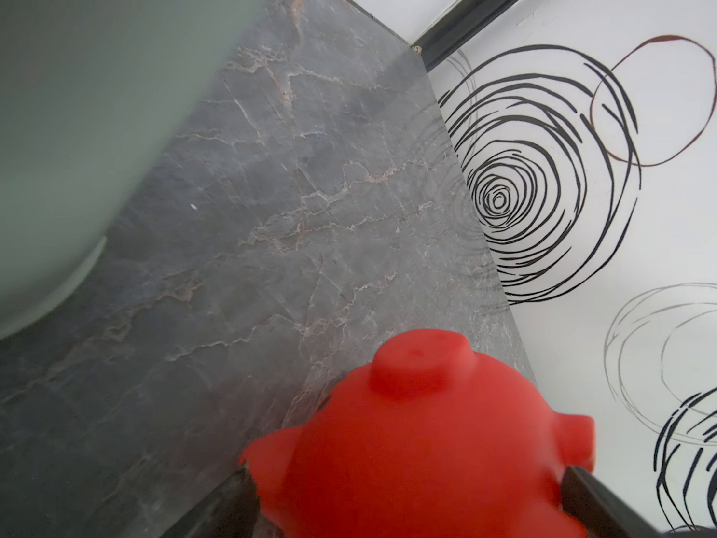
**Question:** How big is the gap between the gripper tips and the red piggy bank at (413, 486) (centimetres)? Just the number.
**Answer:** 1.8

